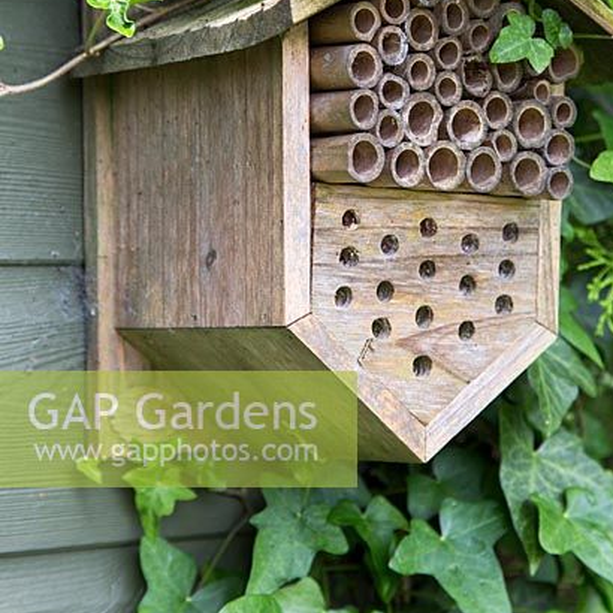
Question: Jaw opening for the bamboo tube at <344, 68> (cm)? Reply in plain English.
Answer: The width of the bamboo tube at <344, 68> is 2 cm.

